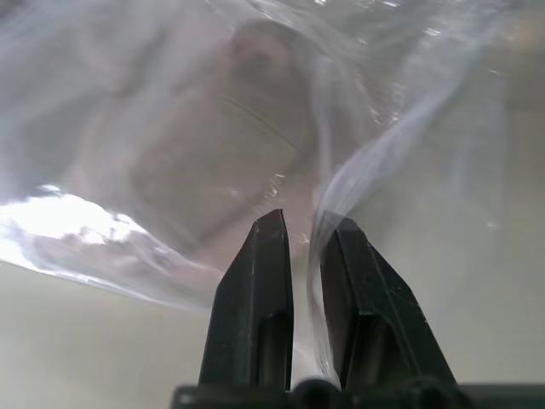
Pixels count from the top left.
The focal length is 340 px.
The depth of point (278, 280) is 66mm.
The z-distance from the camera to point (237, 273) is 69mm.
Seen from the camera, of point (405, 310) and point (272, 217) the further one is point (272, 217).
